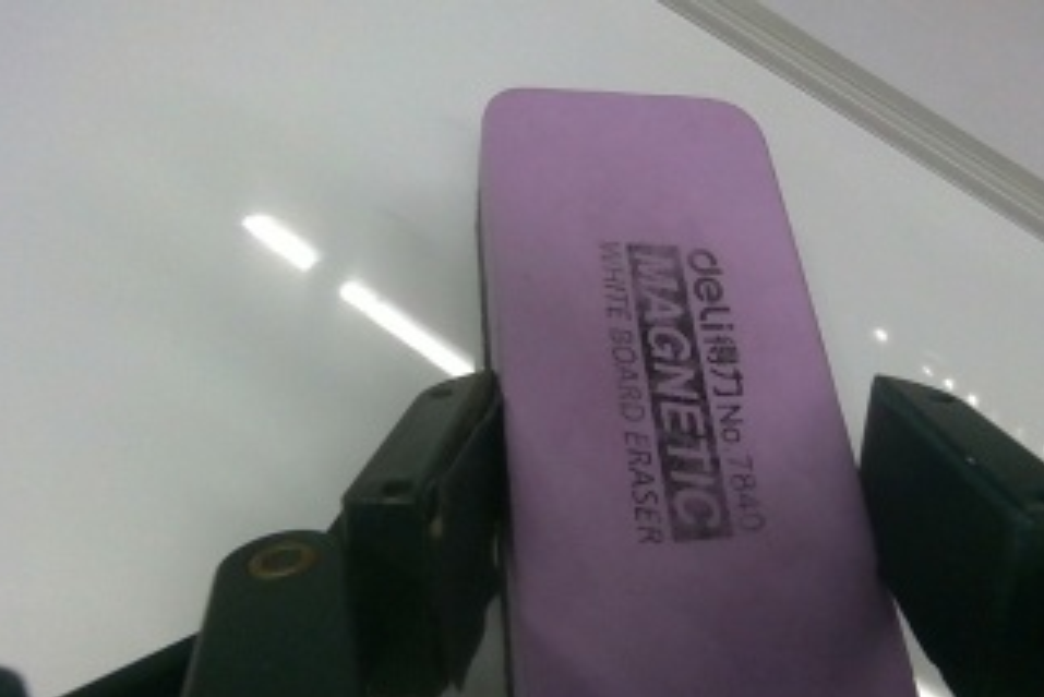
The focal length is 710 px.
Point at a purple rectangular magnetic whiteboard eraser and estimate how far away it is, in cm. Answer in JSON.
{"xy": [711, 669], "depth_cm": 7.9}
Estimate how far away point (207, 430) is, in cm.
11.2
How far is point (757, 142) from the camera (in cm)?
11.6
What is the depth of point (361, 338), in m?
0.12
